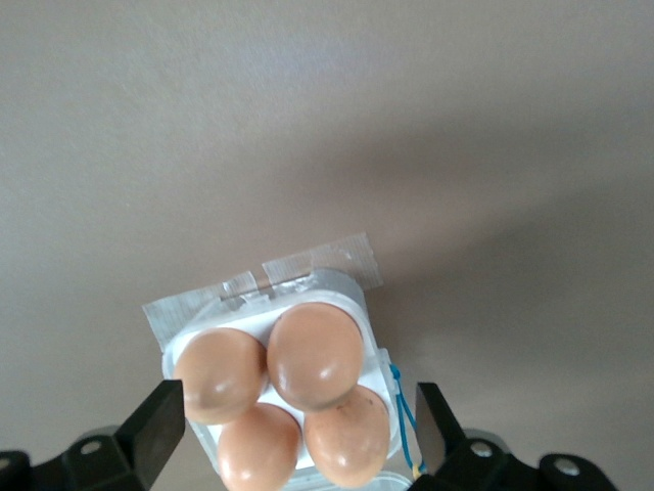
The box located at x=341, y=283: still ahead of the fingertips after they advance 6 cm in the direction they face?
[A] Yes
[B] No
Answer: B
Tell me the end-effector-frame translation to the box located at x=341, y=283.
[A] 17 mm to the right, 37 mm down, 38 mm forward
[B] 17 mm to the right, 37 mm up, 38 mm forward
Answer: B
